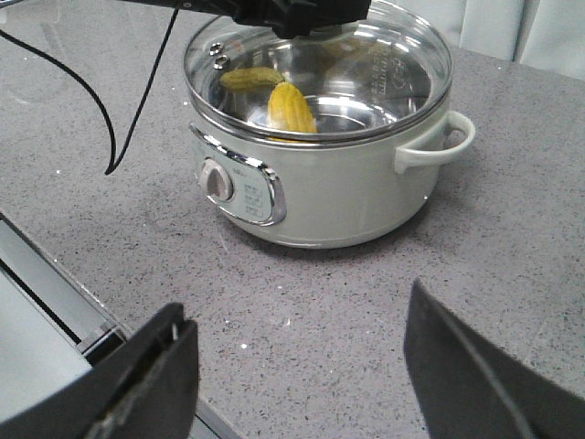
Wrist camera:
Is the round knob inside 20 centimetres of the manipulator's finger tips?
(a) No (b) Yes
a

Robot, how far are your fingertips from the pot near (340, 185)?
(a) 51 centimetres (b) 104 centimetres (c) 25 centimetres (d) 12 centimetres
c

Measured only along the gripper's pointing direction, how far away from the fingertips is the corn near (240, 80)?
(a) 147 centimetres (b) 284 centimetres (c) 76 centimetres (d) 40 centimetres
d

From the end effector's own viewpoint, up or down to point at the corn near (240, 80)?
(a) up (b) down
a

